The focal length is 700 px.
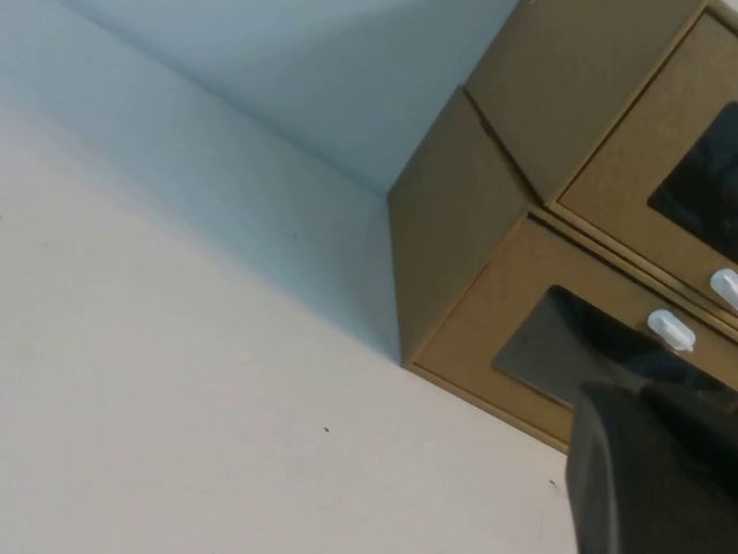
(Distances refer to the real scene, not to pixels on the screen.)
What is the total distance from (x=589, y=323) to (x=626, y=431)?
0.372m

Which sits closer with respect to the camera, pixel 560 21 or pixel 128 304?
pixel 128 304

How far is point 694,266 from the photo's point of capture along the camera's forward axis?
43.7 centimetres

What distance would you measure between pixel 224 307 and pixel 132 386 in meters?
0.096

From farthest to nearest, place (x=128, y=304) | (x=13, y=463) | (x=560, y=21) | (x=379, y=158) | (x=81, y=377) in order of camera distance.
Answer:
(x=379, y=158) → (x=560, y=21) → (x=128, y=304) → (x=81, y=377) → (x=13, y=463)

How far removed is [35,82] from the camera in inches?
19.12

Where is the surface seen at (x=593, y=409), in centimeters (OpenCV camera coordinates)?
(3.3, 1.9, 10.6)

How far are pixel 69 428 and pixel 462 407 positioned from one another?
0.259 metres

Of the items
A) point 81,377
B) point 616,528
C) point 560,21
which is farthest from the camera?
point 560,21

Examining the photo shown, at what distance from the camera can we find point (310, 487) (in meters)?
0.326

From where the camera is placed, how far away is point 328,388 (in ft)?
1.296

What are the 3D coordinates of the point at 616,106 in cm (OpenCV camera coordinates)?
(13.5, -9.8, 38.9)

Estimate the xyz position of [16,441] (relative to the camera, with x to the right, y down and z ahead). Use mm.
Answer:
(-130, 58, 259)

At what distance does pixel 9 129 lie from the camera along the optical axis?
1.382 ft

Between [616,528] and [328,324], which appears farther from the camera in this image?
[328,324]

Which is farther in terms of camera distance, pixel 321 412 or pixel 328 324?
pixel 328 324

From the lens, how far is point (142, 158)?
1.592 feet

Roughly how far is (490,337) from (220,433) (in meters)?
0.200

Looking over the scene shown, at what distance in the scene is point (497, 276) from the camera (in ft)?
1.416

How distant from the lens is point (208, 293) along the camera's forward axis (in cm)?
40.2

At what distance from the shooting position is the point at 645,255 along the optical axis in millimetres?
432

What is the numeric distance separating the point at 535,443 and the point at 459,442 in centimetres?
7.9

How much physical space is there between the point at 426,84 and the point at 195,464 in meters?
0.471
